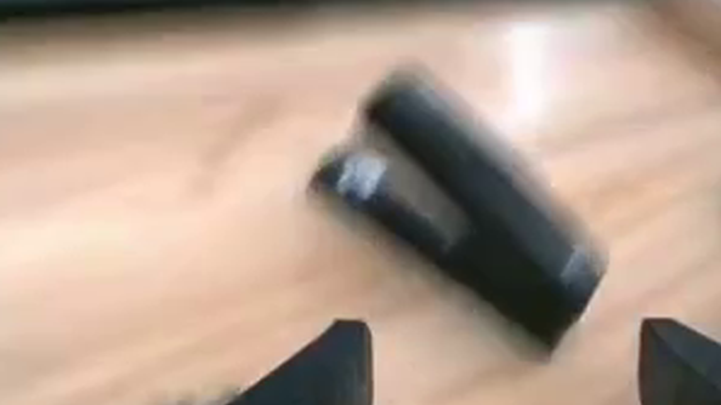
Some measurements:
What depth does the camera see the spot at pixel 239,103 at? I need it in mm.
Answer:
351
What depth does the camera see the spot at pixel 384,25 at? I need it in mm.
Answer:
445
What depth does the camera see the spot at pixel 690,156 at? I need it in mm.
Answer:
461
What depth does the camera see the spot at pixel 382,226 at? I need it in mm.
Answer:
316
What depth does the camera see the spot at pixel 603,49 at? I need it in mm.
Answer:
526
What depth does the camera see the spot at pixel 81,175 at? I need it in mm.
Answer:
292
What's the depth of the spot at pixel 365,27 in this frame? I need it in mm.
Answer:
435
